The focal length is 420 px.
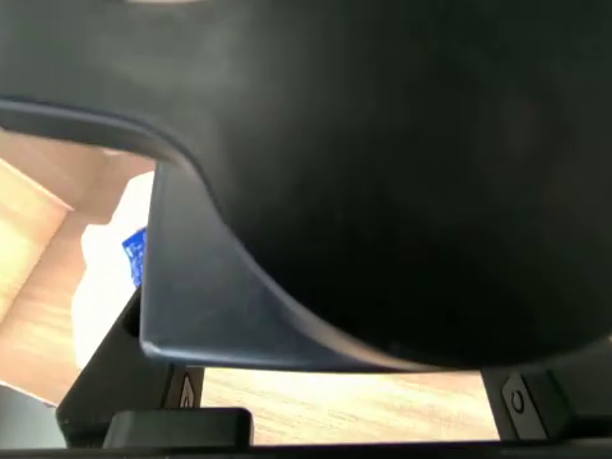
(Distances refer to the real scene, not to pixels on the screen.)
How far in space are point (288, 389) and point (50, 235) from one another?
622 millimetres

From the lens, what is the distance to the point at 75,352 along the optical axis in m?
0.619

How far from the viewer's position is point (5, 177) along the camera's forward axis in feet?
2.420

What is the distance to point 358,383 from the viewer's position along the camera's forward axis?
0.451 metres

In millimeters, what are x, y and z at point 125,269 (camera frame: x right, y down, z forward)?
(-268, 60, 612)

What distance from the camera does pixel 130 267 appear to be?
601 mm

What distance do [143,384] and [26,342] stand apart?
2.466ft

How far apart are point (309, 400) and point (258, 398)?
0.063m

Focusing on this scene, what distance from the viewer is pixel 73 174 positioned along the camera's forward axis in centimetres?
82.9

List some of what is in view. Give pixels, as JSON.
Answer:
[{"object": "bottle", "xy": [398, 166]}]

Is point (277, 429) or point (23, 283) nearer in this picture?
point (277, 429)

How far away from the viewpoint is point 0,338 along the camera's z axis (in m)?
0.699

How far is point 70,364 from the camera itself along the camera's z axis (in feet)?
1.991

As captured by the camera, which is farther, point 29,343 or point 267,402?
point 29,343

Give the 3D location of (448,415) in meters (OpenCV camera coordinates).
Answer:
(0.137, 0.180, 0.406)

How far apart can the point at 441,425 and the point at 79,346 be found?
0.522m

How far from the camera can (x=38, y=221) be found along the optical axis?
794mm
